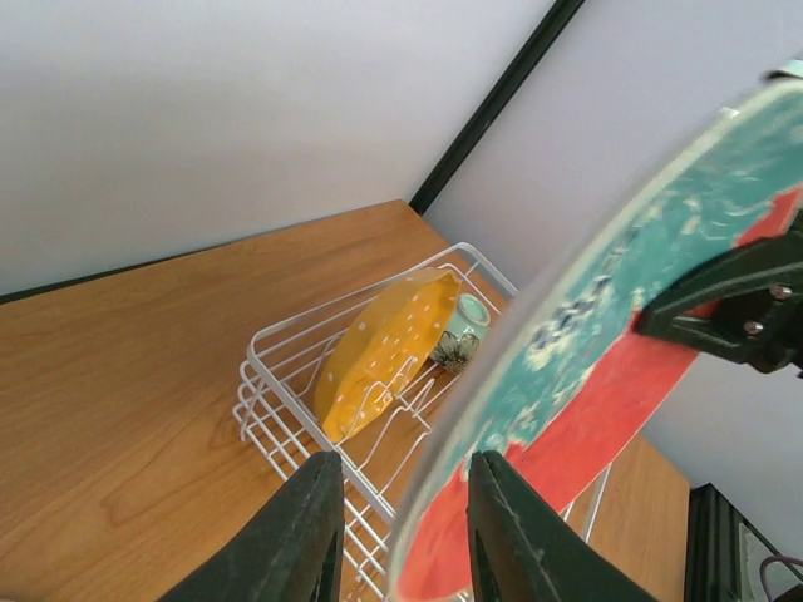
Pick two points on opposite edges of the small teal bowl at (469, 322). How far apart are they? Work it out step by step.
Actual size: about 10.0 cm
Edges: (446, 369), (480, 300)
Apparent size = sqrt((480 - 446)^2 + (369 - 300)^2) = 77 px
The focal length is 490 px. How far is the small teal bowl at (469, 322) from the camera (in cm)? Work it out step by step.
Distance from the camera = focal length * actual size / apparent size = 490 * 10.0 / 77 = 63.6 cm
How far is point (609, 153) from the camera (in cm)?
78.9
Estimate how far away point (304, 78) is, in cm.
47.9
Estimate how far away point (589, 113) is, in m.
0.79
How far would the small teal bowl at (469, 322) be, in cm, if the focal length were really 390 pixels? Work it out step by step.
Distance from the camera = focal length * actual size / apparent size = 390 * 10.0 / 77 = 50.6 cm
